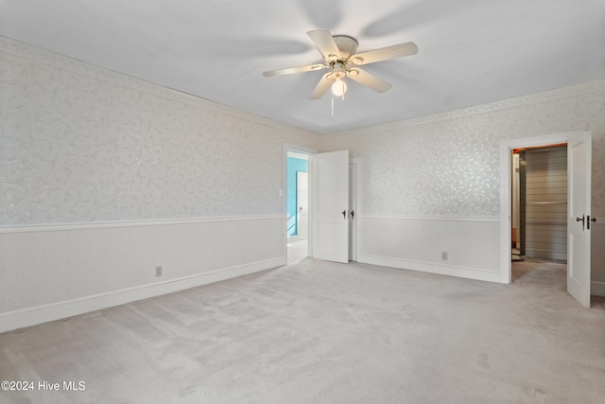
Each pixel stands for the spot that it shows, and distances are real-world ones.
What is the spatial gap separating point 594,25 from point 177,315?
4.26m

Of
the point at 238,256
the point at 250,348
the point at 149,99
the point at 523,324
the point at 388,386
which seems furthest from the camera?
the point at 238,256

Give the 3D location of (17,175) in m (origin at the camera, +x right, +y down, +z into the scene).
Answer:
(-2.44, -0.23, 2.50)

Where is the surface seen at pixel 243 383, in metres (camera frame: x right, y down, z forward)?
(-0.36, 1.10, 1.76)

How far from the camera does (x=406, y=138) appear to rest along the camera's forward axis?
485 cm

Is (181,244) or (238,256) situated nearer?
(181,244)

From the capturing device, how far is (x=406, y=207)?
4840 mm

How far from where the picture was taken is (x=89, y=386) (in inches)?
68.4

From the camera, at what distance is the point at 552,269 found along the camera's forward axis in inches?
186

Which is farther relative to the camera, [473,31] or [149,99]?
[149,99]

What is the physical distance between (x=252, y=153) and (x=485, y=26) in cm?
323

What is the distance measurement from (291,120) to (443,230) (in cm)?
300

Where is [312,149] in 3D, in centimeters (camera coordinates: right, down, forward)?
(19, -102, 570)

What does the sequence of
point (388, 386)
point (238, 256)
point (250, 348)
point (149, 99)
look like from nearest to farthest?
point (388, 386) < point (250, 348) < point (149, 99) < point (238, 256)

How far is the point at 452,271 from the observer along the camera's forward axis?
438 cm

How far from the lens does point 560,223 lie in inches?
219

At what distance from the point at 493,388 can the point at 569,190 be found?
2.96 m

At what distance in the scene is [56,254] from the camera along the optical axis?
2.71 meters

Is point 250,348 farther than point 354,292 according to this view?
No

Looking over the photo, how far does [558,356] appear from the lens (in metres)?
2.05

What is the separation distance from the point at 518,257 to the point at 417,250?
8.32 feet

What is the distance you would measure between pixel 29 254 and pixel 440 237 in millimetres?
4944

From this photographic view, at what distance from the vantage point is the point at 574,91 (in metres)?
3.47
